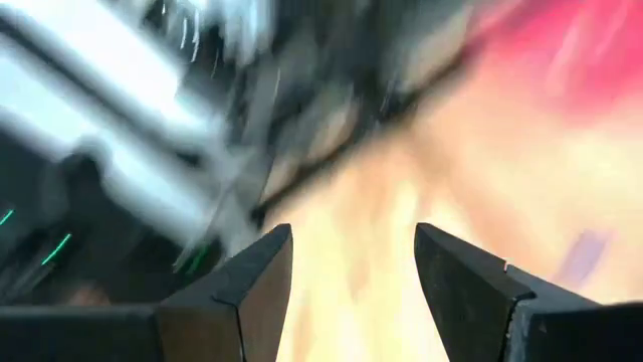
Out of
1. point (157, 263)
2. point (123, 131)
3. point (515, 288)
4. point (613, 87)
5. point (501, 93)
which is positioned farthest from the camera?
point (157, 263)

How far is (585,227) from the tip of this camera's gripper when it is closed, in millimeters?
290

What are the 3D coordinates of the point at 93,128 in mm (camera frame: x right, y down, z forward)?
(-409, -92, 563)

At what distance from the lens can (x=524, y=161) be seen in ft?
1.252

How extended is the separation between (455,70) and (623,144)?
0.329m

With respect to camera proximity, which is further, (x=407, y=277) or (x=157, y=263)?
(x=157, y=263)

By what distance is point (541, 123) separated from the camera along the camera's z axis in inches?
15.89

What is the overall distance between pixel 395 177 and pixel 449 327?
1.480 feet

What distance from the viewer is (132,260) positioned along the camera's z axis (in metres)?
0.701

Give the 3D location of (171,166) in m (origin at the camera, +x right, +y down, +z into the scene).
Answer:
(-0.301, -0.028, 0.623)

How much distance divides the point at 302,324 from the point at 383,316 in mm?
128

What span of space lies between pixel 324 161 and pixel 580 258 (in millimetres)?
468

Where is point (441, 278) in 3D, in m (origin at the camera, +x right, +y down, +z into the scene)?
(0.030, 0.026, 0.086)

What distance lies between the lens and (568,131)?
37.0 centimetres

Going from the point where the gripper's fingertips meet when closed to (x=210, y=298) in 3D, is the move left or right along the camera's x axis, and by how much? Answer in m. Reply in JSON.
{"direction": "left", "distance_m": 0.032}

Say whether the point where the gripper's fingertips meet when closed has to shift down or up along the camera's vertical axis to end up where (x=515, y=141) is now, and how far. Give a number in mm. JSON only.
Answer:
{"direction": "up", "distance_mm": 69}

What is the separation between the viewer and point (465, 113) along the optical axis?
20.30 inches

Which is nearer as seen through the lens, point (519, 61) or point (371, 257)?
point (371, 257)

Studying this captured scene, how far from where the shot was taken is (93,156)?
23.11 inches

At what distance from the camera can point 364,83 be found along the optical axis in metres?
0.580

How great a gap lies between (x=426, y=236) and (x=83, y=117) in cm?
65.0

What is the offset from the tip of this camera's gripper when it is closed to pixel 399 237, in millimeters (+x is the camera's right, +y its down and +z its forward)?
(85, 57, 325)

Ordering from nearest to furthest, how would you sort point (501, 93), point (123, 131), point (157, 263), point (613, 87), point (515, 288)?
point (515, 288) < point (613, 87) < point (501, 93) < point (123, 131) < point (157, 263)

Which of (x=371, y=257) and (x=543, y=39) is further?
(x=543, y=39)

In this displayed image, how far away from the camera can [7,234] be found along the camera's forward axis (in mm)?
586

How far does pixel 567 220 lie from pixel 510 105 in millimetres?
214

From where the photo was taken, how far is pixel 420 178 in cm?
48.4
